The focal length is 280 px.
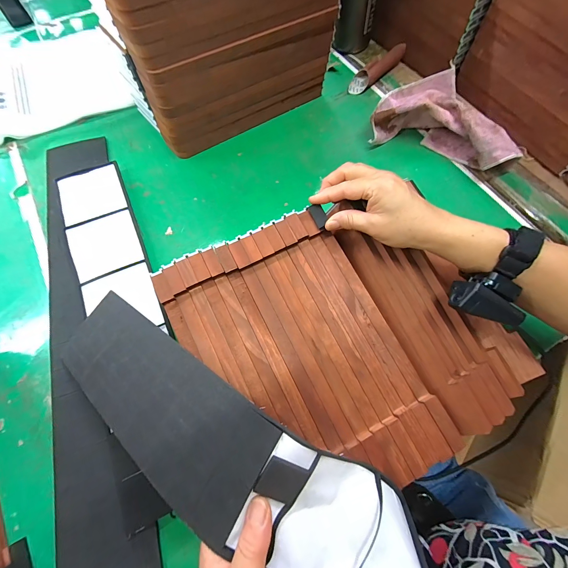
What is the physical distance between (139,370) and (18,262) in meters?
0.285

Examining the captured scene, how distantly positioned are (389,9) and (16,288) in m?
0.785

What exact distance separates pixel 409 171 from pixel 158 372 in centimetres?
48.2

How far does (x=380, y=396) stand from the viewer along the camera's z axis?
0.290 metres

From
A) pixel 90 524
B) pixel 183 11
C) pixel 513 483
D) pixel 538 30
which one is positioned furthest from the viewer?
pixel 513 483

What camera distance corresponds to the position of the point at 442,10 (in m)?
0.453

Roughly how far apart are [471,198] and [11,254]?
2.329 ft

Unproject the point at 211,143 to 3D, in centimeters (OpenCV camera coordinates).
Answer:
(-12.3, -23.8, 47.1)

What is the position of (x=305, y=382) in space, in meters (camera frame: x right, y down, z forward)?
(0.023, 0.103, 0.289)

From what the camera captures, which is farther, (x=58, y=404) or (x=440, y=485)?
(x=440, y=485)

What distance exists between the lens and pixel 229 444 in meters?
0.217

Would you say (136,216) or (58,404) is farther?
(136,216)

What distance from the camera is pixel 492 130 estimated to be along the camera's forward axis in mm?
411

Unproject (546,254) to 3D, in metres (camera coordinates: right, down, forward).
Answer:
(0.247, -0.028, 0.261)

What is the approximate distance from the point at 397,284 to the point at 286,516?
9.99 inches

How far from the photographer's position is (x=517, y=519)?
378 mm

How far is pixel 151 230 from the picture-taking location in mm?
417

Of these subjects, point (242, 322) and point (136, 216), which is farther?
point (136, 216)

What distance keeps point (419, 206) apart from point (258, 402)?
256 mm

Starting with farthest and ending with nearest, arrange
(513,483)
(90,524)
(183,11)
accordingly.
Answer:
(513,483) → (183,11) → (90,524)

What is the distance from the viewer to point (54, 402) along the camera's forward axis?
0.325 meters

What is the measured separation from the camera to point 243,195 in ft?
1.471

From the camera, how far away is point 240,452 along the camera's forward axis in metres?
0.212
